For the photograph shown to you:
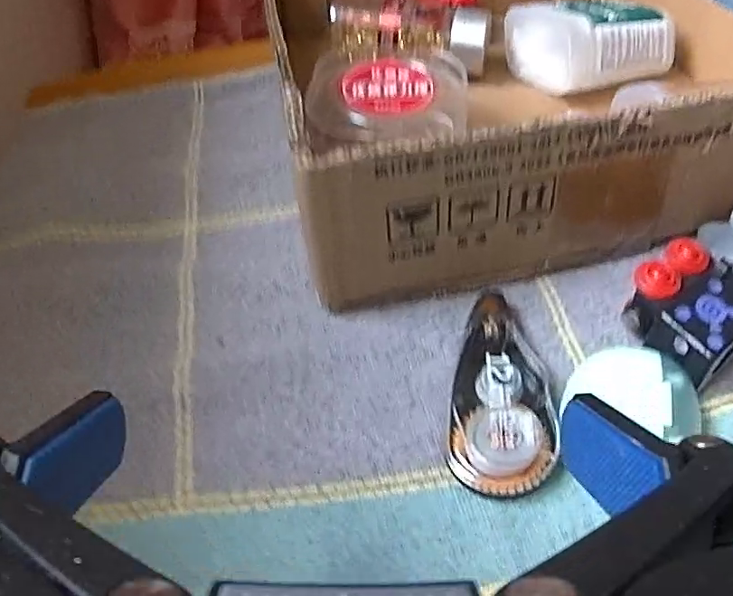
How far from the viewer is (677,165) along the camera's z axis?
26.5cm

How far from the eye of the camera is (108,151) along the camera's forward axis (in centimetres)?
37.5

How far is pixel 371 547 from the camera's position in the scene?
0.704ft

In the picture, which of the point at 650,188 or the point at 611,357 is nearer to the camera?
the point at 611,357

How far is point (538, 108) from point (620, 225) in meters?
0.109

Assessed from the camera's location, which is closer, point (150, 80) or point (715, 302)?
point (715, 302)

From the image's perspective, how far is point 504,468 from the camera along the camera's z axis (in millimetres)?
221

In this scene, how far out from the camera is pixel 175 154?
371mm

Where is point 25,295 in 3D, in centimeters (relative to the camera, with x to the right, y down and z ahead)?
(-16.2, 0.1, 29.3)

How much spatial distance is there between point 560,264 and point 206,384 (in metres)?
0.161

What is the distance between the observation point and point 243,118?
395 mm

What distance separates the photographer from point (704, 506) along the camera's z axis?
0.076 meters

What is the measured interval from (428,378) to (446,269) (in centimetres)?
4.7

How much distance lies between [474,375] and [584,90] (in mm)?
209

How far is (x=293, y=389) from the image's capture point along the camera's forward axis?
0.260 meters

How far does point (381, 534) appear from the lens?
0.713ft

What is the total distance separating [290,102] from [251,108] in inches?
6.22

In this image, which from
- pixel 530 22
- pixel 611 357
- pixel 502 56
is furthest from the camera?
pixel 502 56

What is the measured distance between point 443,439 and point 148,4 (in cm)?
74.9

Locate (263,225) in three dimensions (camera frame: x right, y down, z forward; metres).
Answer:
(-0.050, -0.035, 0.326)

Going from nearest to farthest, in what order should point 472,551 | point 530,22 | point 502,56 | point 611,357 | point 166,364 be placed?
1. point 472,551
2. point 611,357
3. point 166,364
4. point 530,22
5. point 502,56

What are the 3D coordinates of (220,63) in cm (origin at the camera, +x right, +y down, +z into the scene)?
(-10.3, -16.3, 44.6)
